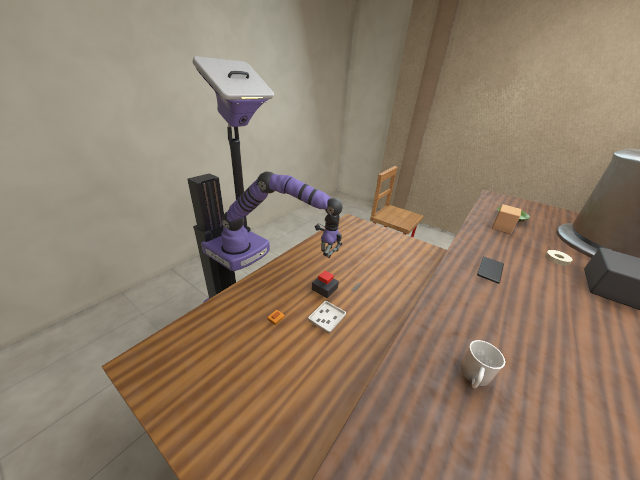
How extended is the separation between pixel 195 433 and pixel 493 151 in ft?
11.975

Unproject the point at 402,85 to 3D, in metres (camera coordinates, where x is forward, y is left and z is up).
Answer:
(3.314, -1.049, 1.964)

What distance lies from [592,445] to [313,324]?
868 millimetres

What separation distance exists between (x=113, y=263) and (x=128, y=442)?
140.7 cm

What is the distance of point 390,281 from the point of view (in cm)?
143.6

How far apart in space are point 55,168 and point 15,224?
1.412 ft

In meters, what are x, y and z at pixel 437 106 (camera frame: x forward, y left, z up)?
(3.179, -1.433, 1.628)

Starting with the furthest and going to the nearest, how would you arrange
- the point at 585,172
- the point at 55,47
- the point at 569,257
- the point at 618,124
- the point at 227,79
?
the point at 585,172, the point at 618,124, the point at 55,47, the point at 569,257, the point at 227,79

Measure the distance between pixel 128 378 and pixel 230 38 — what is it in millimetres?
2711

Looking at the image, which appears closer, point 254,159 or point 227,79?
point 227,79

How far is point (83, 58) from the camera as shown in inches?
65.28

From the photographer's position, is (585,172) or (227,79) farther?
(585,172)

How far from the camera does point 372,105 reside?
3.885m

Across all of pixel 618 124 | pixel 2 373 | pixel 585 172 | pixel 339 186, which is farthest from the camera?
pixel 339 186

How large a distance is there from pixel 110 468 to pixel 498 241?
7.763 ft

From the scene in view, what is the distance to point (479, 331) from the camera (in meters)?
0.887

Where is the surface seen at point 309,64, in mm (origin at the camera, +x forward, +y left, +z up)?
(3218, 130, 2167)

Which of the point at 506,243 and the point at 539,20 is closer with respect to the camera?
the point at 506,243

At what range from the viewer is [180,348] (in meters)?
1.011

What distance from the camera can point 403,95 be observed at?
131.99 inches

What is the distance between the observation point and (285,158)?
11.403 ft

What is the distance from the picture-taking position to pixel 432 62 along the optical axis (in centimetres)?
302.0

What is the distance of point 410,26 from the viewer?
9.928ft
